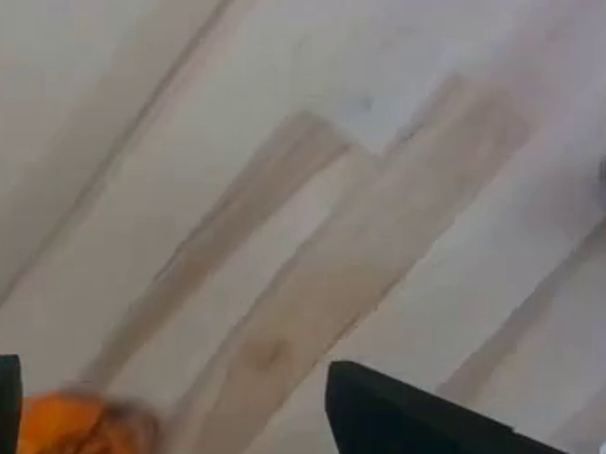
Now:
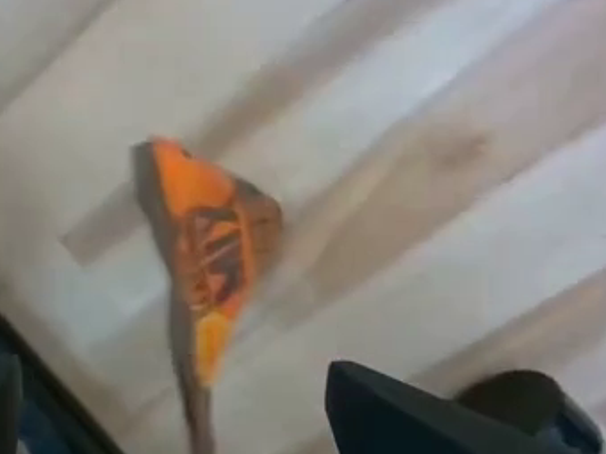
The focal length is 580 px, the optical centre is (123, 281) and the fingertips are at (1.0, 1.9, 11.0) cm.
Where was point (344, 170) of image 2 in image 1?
[197, 377]
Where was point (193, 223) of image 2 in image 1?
[61, 452]
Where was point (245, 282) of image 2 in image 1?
out of view
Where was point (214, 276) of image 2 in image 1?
out of view
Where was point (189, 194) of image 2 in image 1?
[55, 431]
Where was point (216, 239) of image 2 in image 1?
out of view
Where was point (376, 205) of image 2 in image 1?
[227, 398]
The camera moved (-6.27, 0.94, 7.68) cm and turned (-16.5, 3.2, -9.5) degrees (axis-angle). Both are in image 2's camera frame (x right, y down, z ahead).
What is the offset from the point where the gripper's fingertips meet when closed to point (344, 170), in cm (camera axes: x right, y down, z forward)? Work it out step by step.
Same point in image 1: (197, 377)
Lens distortion: small
Corrected for the turn = (197, 377) rotated by (16.5, -3.2, 9.5) degrees = (161, 218)
Shift in x = 161 - 344 = -183 px
Pixels from centre = 161 - 123 = 38 px
Depth = (focal length * move right - pixels from centre * move ahead) / shift = (580 * (-6.27) - 38 * 7.68) / (-183) = (-3636.6 - 291.84) / (-183) = -3928.44 / (-183) = 21.5 cm
Right of the camera = (x - centre x) * depth / focal length = (344 - 123) * 21.5 / 580 = 8.2 cm
Down from the camera = (y - centre y) * depth / focal length = (170 - 281) * 21.5 / 580 = -4.1 cm
Offset = (right, down, depth) - fingertips = (8.2, -4.1, 21.5) - (1.0, 1.9, 11.0) = (7.2, -6.0, 10.5) cm
Between the fingers? no
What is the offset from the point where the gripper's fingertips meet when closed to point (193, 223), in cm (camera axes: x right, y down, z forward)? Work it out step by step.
Same point in image 1: (61, 452)
Lens distortion: small
Corrected for the turn = (61, 452) rotated by (16.5, -3.2, 9.5) degrees = (18, 267)
Shift in x = 18 - 193 = -175 px
Pixels from centre = 18 - 123 = -105 px
Depth = (focal length * move right - pixels from centre * move ahead) / shift = (580 * (-6.27) - (-105) * 7.68) / (-175) = (-3636.6 - (-806.4)) / (-175) = -2830.2 / (-175) = 16.2 cm
Right of the camera = (x - centre x) * depth / focal length = (193 - 123) * 16.2 / 580 = 2.0 cm
Down from the camera = (y - centre y) * depth / focal length = (223 - 281) * 16.2 / 580 = -1.6 cm
Offset = (right, down, depth) - fingertips = (2.0, -1.6, 16.2) - (1.0, 1.9, 11.0) = (1.0, -3.5, 5.2) cm
Between the fingers? no
